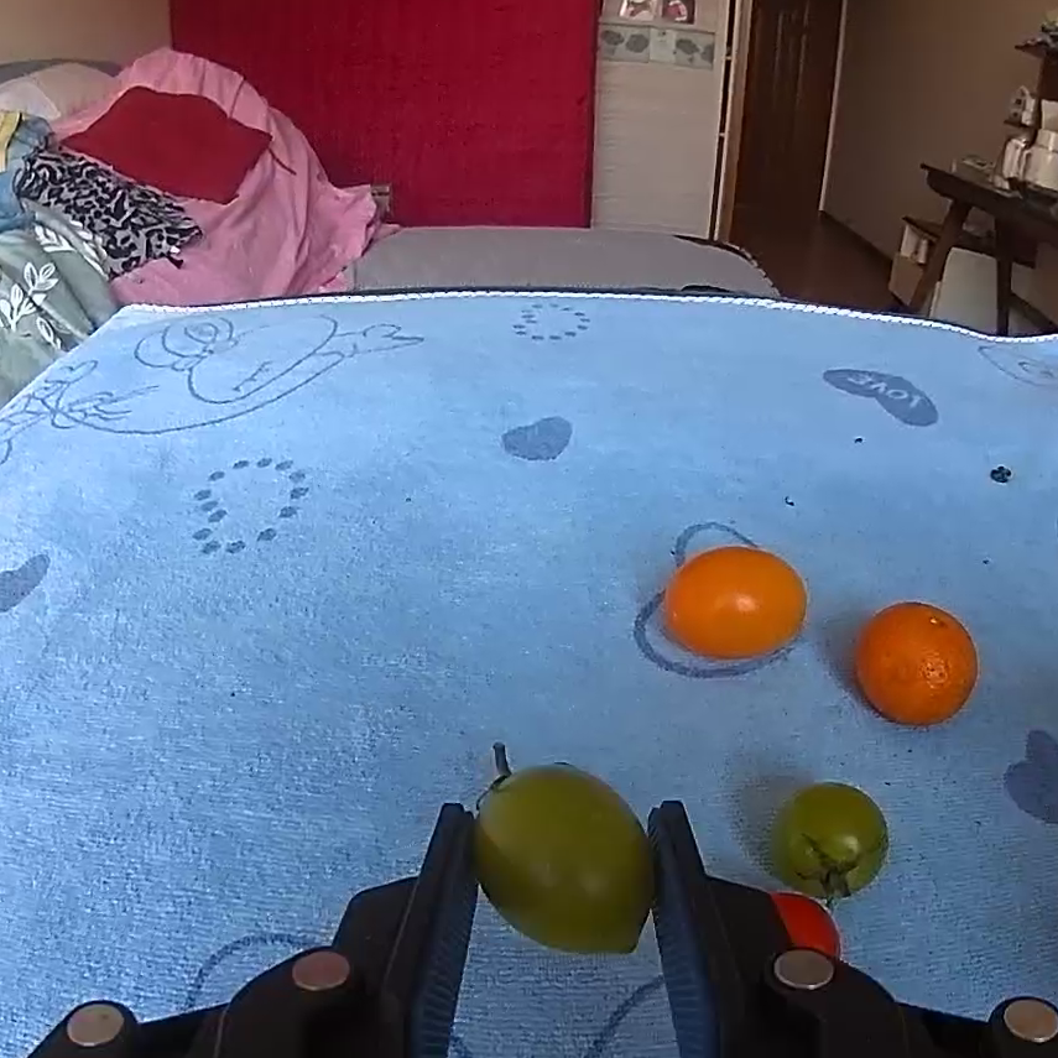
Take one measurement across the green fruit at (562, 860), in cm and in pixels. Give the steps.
Physical size: about 2.7 cm
Opposite edges: (537, 940), (589, 775)
Size in the image = sqrt((589 - 537)^2 + (940 - 775)^2) = 173 px
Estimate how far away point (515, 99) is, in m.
2.402
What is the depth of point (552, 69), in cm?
233.1
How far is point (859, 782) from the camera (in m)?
0.207
